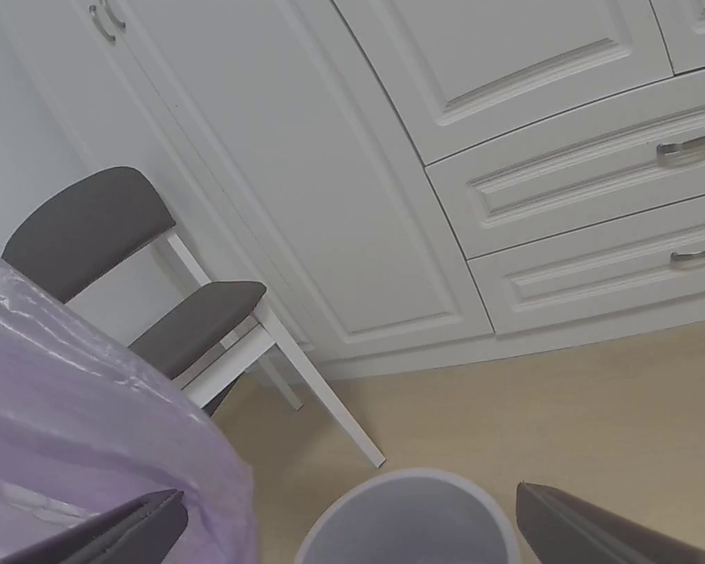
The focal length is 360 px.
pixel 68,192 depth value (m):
0.648
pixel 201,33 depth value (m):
0.546
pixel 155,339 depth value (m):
0.571
